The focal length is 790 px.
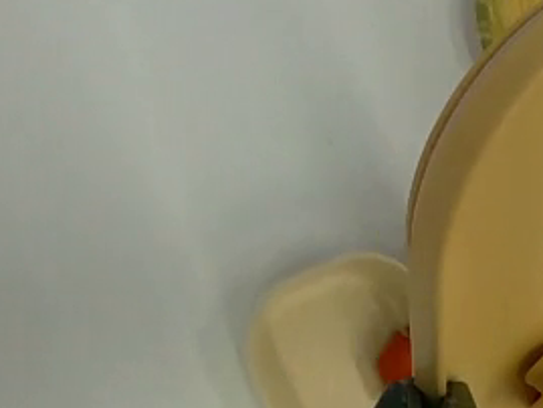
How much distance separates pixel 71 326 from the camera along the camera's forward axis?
0.425 metres

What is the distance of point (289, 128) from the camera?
0.469 meters

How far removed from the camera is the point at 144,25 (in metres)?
0.470

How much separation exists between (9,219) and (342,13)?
222 millimetres

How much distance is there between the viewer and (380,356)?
0.424 meters

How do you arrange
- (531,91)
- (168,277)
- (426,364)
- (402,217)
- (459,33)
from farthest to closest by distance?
(459,33) → (402,217) → (168,277) → (426,364) → (531,91)

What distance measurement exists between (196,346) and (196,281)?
0.035 metres

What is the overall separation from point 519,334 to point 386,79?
359 millimetres

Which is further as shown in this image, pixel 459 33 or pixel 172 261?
pixel 459 33

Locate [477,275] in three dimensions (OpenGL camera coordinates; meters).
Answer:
(0.033, -0.011, -0.124)

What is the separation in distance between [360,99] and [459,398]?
37.0cm

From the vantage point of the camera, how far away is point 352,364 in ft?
1.433

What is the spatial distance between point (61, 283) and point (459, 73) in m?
0.264

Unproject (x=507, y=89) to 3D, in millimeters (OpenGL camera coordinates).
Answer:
(32, 15, -104)

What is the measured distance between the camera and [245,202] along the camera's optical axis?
1.491 ft

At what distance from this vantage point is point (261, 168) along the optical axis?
1.511ft

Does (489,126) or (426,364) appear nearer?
(489,126)

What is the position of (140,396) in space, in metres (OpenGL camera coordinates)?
(-0.067, -0.101, -0.421)

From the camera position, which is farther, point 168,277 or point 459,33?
point 459,33

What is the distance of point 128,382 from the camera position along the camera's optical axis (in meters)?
0.422

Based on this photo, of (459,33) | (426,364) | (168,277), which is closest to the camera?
(426,364)

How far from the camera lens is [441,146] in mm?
109

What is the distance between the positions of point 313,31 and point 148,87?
0.102 metres
